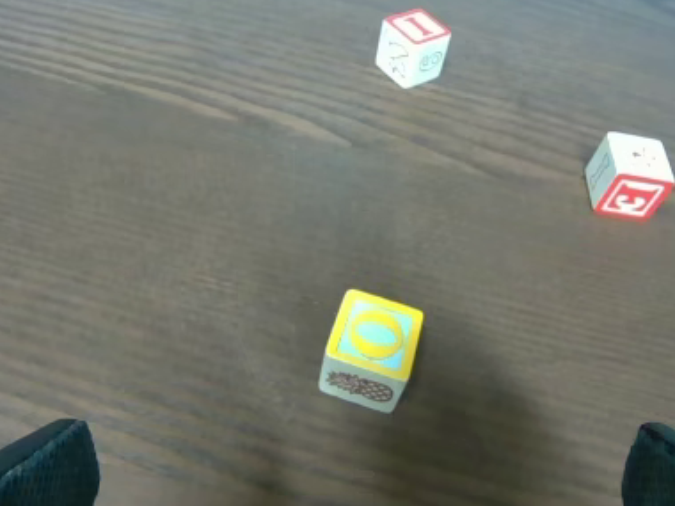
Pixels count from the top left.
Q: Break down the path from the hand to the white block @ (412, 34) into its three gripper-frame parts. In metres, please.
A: 0.03 metres right, 0.04 metres up, 0.28 metres forward.
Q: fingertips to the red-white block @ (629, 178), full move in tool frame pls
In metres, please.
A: 0.13 metres right, 0.02 metres down, 0.20 metres forward.
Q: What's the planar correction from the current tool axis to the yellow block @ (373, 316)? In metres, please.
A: 0.01 metres right, 0.04 metres down.
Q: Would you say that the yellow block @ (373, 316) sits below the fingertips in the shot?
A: No.
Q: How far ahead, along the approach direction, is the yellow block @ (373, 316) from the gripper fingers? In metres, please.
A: Around 0.10 metres.
